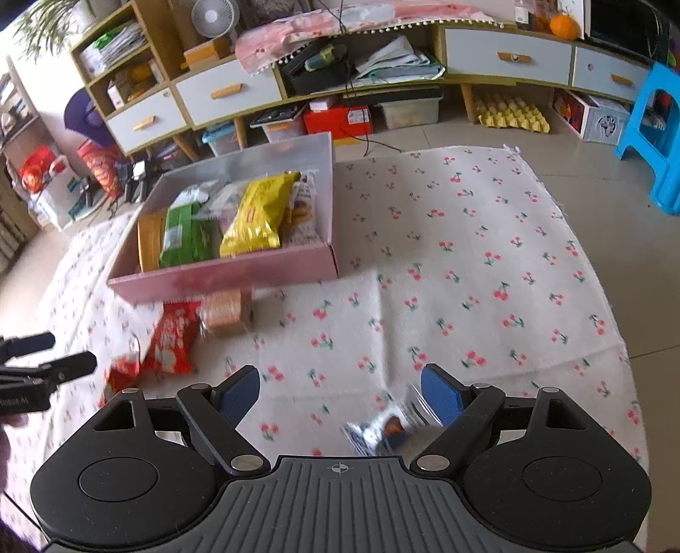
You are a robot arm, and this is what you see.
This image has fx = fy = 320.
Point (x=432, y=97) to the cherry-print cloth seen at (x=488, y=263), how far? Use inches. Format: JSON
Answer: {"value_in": 36.1}
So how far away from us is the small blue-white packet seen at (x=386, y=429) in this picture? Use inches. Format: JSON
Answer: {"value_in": 7.2}
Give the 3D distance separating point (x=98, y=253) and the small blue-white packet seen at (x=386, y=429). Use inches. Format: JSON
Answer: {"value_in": 19.8}
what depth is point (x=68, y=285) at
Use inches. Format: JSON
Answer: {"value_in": 15.0}
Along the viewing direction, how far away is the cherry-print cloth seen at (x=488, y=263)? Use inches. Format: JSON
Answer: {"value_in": 10.1}
